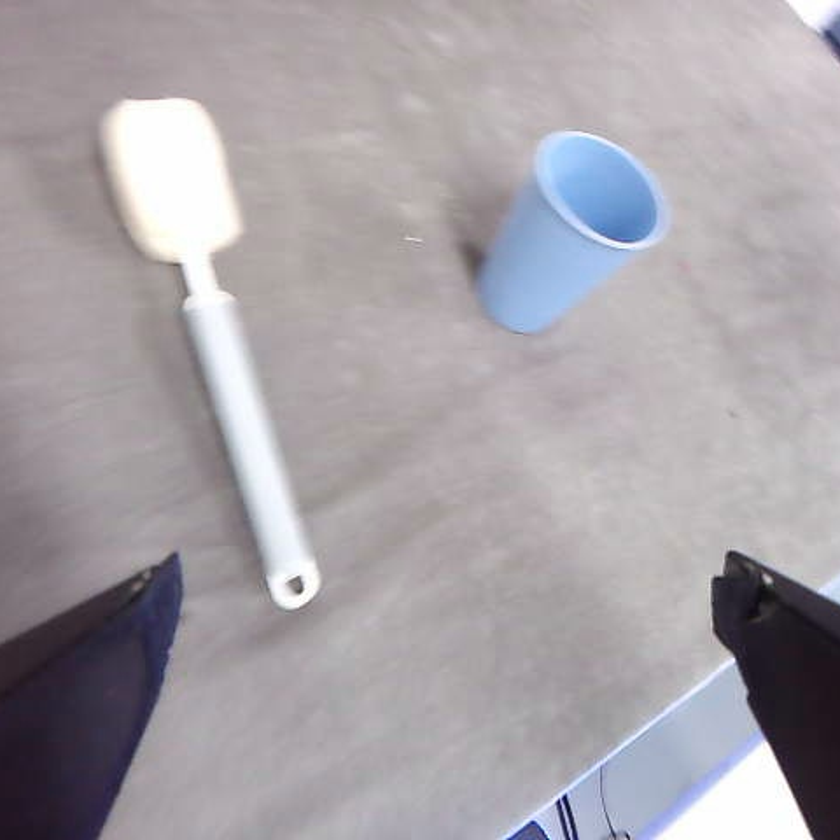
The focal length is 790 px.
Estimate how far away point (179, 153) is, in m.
0.41
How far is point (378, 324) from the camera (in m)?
0.47
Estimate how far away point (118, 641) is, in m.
0.11
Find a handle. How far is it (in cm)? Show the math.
Pixel: (212, 315)
Edge pixels: (204, 291), (300, 604)
Apparent size = √((300 − 204)² + (604 − 291)²) = 327 px
Actual size ≈ 16.6 cm
Distance = focal length × actual size ÷ apparent size = 790 × 16.6 ÷ 327 = 40.1 cm
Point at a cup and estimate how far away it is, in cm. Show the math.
Pixel: (592, 209)
Edge pixels: (534, 331), (620, 150)
Apparent size = √((620 − 534)² + (331 − 150)²) = 200 px
Actual size ≈ 11.8 cm
Distance = focal length × actual size ÷ apparent size = 790 × 11.8 ÷ 200 = 46.6 cm
